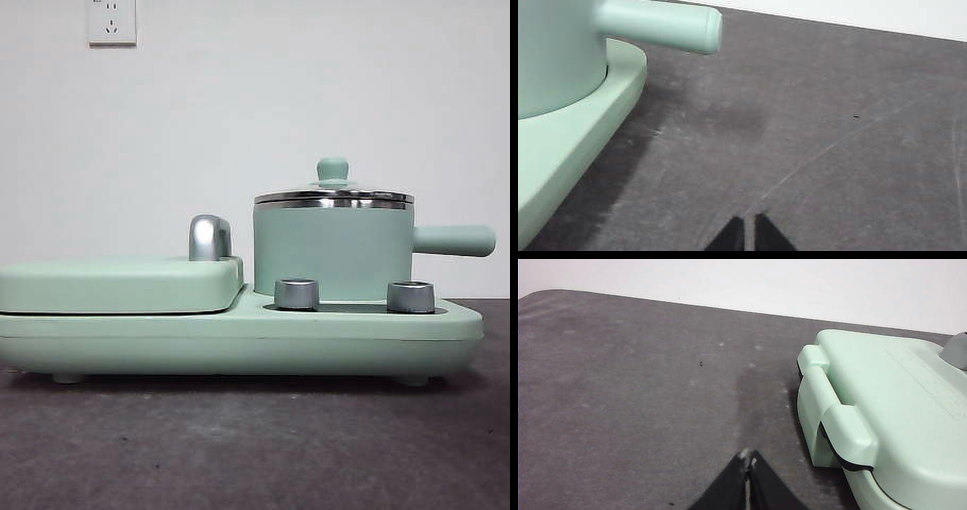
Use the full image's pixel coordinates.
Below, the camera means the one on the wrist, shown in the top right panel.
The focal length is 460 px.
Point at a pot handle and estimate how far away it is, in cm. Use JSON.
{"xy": [662, 24], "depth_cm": 30.1}
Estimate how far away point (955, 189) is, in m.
0.371
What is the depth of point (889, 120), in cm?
45.9
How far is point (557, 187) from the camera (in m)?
0.255
